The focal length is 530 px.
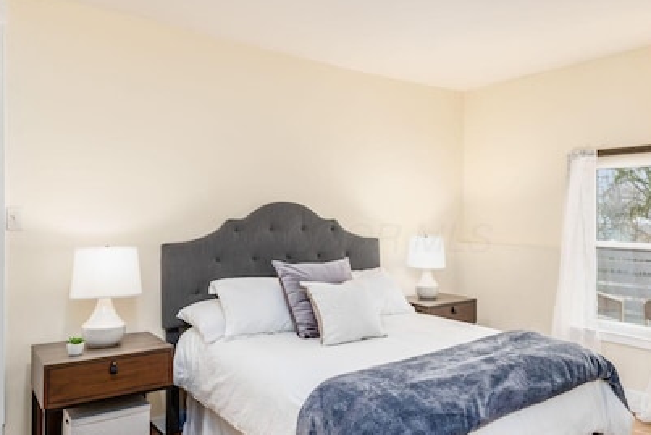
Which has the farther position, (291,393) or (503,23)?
(503,23)

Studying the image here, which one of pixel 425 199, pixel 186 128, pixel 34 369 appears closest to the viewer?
pixel 34 369

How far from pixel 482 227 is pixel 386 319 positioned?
1663 millimetres

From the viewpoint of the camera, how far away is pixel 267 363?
8.11 feet

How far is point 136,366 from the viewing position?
8.95ft

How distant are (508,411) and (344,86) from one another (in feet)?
9.33

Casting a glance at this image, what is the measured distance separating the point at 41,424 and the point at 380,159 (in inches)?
111

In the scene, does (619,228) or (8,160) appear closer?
(8,160)

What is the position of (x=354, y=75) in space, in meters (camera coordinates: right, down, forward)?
(0.24, -1.11, 4.16)

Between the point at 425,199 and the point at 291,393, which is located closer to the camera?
the point at 291,393

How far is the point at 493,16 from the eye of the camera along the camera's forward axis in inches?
119

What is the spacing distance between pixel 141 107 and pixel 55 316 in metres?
1.27

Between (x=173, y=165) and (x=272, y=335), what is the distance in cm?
123

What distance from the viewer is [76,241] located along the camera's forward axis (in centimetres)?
309

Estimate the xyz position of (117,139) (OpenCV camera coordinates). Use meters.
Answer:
(-1.18, -0.44, 3.22)

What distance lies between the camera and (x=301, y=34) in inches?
135

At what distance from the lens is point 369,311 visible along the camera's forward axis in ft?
9.65

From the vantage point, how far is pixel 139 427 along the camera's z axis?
2750 millimetres

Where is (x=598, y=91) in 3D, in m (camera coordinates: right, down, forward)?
(1.99, -0.92, 3.65)

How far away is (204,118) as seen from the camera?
11.5 feet

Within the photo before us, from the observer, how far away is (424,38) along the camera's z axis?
3.40m

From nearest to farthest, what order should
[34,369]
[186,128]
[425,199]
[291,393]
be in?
1. [291,393]
2. [34,369]
3. [186,128]
4. [425,199]

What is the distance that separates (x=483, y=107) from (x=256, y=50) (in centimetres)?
208
